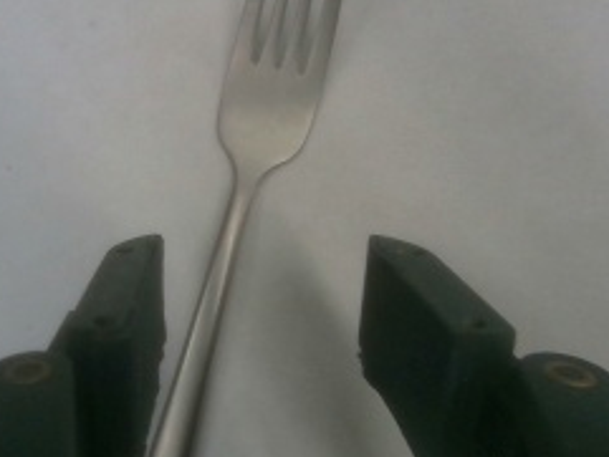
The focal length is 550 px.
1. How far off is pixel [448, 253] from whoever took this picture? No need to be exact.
Roughly 0.14 meters.
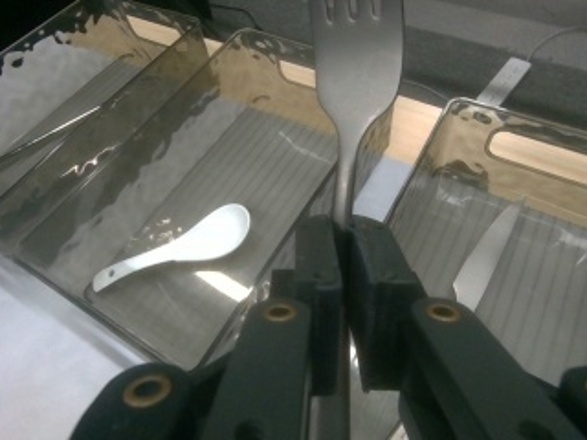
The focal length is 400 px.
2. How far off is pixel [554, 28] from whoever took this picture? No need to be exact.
Roughly 1.35 meters.
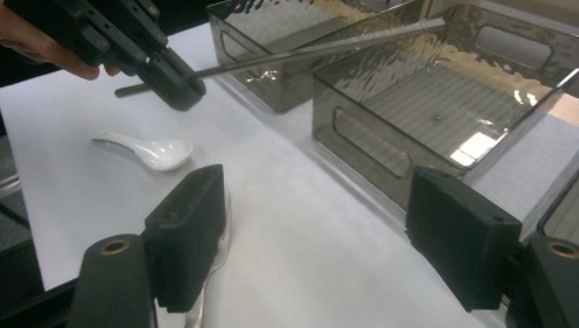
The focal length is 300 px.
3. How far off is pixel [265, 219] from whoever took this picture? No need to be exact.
Roughly 0.26 meters.
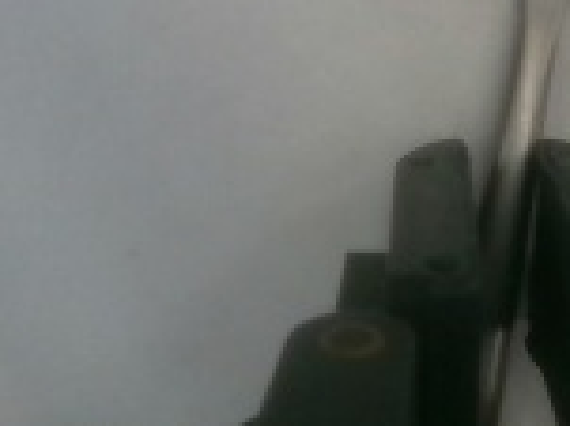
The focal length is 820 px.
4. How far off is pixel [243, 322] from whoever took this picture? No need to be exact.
Roughly 0.12 meters.
